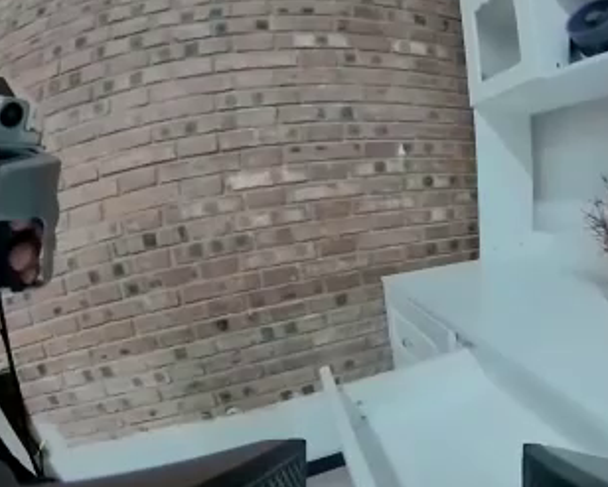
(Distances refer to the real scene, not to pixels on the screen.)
- From point (378, 357), how far is point (303, 89)?
- approx. 93.7 cm
- Not the pixel distance, the real one: how far is point (399, 121) from point (301, 403)?
- approx. 103.0 cm
- Compute the norm of the vector from point (573, 52) to point (281, 44).
- approx. 80.9 cm
- Give me the range from the camera to point (378, 357).
- approx. 102.6 cm
- As seen in the photo, which lies farther from the camera: point (573, 52) or point (303, 89)?
- point (303, 89)
